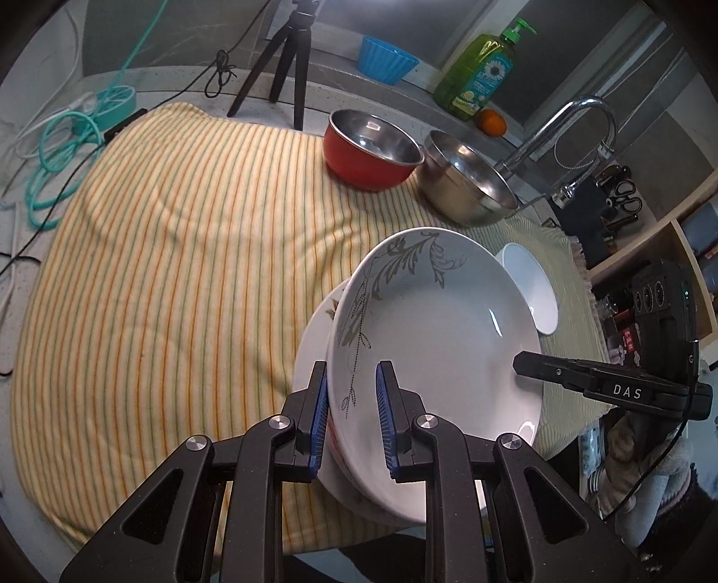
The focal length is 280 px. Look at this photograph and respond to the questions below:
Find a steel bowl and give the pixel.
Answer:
(467, 180)

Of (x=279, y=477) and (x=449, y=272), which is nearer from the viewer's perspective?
(x=279, y=477)

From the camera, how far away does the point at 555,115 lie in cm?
26.8

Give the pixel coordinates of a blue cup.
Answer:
(386, 58)

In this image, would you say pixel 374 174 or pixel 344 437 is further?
pixel 374 174

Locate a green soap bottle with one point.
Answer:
(480, 67)

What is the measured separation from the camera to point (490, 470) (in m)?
0.064

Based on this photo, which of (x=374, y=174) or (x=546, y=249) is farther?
(x=546, y=249)

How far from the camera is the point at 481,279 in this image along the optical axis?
188 millimetres

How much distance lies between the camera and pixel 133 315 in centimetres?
14.3

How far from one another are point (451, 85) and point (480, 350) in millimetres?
508

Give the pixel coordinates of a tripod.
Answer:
(287, 58)

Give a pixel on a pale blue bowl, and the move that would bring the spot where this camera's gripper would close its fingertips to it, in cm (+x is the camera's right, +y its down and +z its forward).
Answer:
(530, 283), offset (21.2, -5.2, 15.3)

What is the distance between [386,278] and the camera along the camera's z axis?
0.154 meters

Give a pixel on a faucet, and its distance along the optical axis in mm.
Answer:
[552, 124], 280 mm

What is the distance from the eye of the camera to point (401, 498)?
4.24 inches

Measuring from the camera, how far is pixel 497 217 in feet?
0.916

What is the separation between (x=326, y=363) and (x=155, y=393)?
0.116 meters

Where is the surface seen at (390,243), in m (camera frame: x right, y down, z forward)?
(0.020, -0.029, 0.145)

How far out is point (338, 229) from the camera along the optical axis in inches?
9.46

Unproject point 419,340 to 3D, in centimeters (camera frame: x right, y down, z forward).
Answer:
(4.1, 2.6, 16.5)

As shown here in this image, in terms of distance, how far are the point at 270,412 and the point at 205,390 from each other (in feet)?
0.143

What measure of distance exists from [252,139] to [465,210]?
0.251 m
